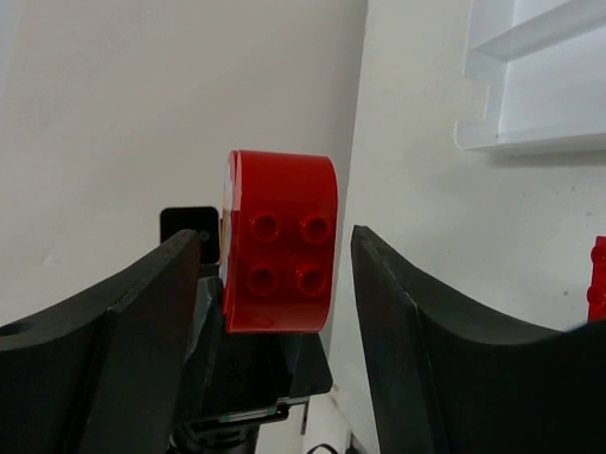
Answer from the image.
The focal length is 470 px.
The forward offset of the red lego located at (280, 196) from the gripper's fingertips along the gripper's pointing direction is 0.011 metres.
